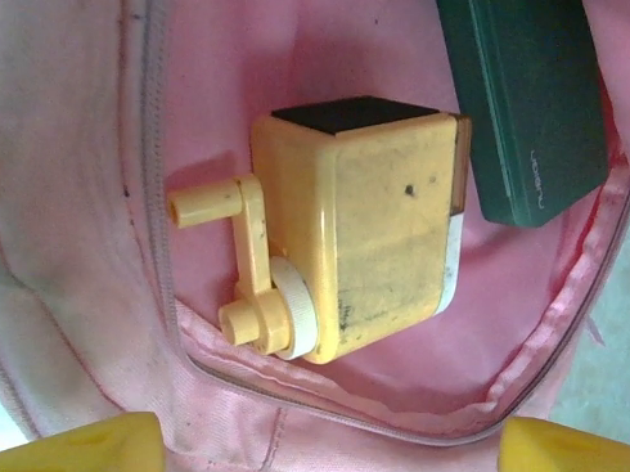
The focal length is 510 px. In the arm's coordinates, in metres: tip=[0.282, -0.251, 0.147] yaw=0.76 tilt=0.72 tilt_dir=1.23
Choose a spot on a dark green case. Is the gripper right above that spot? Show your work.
Dark green case: at (516, 72)
Spot straight below the gripper: (170, 335)
Gap right in the picture ~ 0.141 m
Gap up in the picture ~ 0.092 m
Picture right, in the arm's axes = (cos(yaw), sin(yaw)) = (cos(0.76), sin(0.76)) = (0.725, 0.689)
Picture up, in the arm's axes = (-sin(yaw), cos(yaw)) = (-0.689, 0.725)
Move = gap right * picture right + gap up * picture up = 0.141 * (0.725, 0.689) + 0.092 * (-0.689, 0.725) = (0.039, 0.164) m
Goal = tip + move = (0.282, -0.251) + (0.039, 0.164) = (0.321, -0.087) m
Distance to move = sqrt(0.039**2 + 0.164**2) = 0.169 m
Lined up (within 0.02 m)? 0.169 >= 0.02, so no
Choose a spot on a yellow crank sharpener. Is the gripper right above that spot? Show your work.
Yellow crank sharpener: at (355, 226)
Spot straight below the gripper: (170, 335)
Gap right in the picture ~ 0.047 m
Gap up in the picture ~ 0.034 m
Picture right, in the arm's axes = (cos(yaw), sin(yaw)) = (cos(0.76), sin(0.76)) = (0.725, 0.689)
Picture up, in the arm's axes = (-sin(yaw), cos(yaw)) = (-0.689, 0.725)
Move = gap right * picture right + gap up * picture up = 0.047 * (0.725, 0.689) + 0.034 * (-0.689, 0.725) = (0.011, 0.057) m
Goal = tip + move = (0.282, -0.251) + (0.011, 0.057) = (0.293, -0.194) m
Distance to move = sqrt(0.011**2 + 0.057**2) = 0.058 m
Lined up (within 0.02 m)? 0.058 >= 0.02, so no
